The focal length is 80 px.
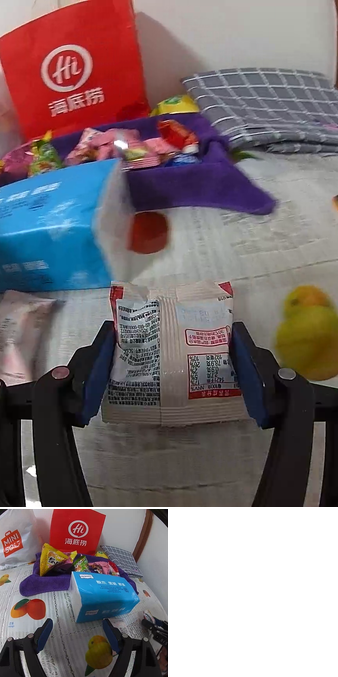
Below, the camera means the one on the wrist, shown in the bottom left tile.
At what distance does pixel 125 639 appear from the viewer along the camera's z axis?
6.2 centimetres

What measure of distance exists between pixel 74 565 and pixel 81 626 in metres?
0.173

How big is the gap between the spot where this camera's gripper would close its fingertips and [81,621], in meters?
0.016

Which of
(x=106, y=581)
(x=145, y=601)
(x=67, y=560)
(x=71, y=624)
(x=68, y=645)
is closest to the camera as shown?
(x=68, y=645)

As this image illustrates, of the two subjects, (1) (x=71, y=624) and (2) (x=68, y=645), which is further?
(1) (x=71, y=624)

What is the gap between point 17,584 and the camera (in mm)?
166

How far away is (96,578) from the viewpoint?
0.157 metres

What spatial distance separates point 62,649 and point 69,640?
20mm

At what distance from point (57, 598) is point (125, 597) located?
14.5 cm

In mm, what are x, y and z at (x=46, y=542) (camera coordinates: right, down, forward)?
(-189, -275, 324)

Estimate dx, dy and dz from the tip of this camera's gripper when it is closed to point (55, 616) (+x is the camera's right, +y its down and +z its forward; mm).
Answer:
(-43, 0, 13)

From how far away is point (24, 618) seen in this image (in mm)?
114

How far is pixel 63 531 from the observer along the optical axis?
0.244m

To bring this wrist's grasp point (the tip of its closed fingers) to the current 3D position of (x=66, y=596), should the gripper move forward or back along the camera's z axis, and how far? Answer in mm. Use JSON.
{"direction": "forward", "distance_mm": 56}

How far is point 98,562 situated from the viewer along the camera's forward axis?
0.263 metres

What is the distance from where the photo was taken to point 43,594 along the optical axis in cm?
16.9

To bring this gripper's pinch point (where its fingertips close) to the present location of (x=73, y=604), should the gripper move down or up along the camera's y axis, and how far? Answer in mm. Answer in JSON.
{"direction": "up", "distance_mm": 22}

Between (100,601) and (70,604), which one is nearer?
(100,601)

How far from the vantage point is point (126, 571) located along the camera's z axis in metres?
0.358

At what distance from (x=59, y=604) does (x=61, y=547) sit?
265mm

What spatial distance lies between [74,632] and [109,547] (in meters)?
0.510

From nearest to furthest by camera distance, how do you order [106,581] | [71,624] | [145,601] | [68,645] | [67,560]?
1. [68,645]
2. [71,624]
3. [106,581]
4. [67,560]
5. [145,601]

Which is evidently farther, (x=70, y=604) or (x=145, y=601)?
(x=145, y=601)

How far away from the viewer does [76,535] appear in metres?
0.272

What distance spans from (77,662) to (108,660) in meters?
0.054

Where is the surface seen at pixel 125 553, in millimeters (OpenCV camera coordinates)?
(320, -302, 492)

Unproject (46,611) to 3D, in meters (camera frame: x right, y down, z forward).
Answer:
(-0.074, 0.036, 0.141)
